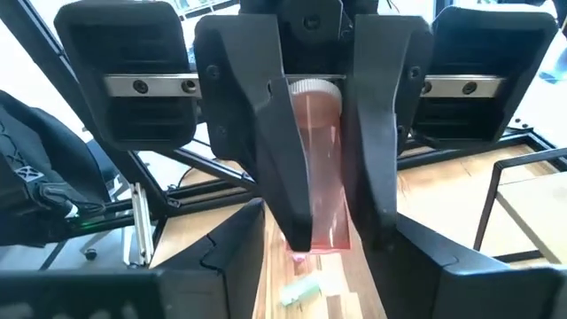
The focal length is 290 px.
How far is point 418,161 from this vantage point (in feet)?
1.816

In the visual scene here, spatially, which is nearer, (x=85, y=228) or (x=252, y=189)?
(x=252, y=189)

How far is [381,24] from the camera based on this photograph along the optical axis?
0.326ft

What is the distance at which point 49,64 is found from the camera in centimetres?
40.7

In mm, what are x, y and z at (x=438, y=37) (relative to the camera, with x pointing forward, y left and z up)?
(109, -57, 47)

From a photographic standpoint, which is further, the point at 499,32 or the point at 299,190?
the point at 499,32

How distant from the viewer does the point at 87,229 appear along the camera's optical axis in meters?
0.642

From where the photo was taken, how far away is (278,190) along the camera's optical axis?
0.080 meters

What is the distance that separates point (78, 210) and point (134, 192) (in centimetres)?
22.0

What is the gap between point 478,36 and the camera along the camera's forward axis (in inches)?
4.36

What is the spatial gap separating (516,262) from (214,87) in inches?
17.77

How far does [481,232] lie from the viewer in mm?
344

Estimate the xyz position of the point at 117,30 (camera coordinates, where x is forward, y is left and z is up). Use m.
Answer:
(0.105, 0.064, 0.048)

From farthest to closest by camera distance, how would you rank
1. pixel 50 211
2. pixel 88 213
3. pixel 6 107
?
pixel 6 107 > pixel 88 213 > pixel 50 211

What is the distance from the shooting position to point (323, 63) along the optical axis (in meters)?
0.113

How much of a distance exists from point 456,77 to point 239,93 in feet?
0.304

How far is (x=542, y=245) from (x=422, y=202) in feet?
0.798
